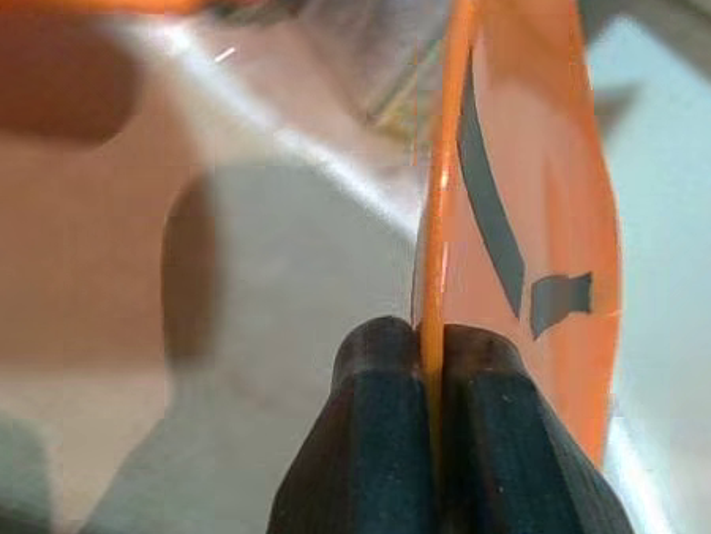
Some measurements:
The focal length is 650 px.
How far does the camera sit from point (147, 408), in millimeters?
From the viewpoint of this photo, point (147, 408) is 174 millimeters away.
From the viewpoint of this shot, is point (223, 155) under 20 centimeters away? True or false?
False
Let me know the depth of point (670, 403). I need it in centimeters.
Point (670, 403) is at a depth of 28.3 centimeters.
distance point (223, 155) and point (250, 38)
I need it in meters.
Point (250, 38) lies at a distance from point (223, 155) of about 0.155 meters.
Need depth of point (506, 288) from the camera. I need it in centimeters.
Relative to the camera, point (506, 288) sits at a depth of 15.6 centimeters.
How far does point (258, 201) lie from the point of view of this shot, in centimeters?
In camera coordinates, point (258, 201) has a depth of 27.7 centimeters.
